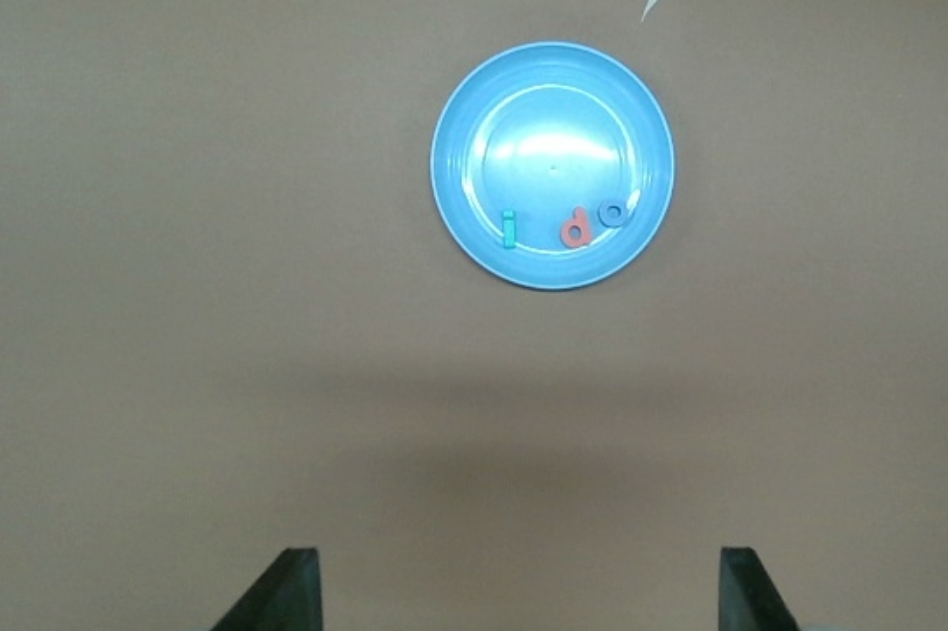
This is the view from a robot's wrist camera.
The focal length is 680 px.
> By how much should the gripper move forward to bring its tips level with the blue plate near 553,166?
approximately 41.6 cm
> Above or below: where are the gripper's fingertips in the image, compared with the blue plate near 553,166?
below
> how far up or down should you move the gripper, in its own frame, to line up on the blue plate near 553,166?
14.3 cm up
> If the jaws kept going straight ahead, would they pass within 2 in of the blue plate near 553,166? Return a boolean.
false
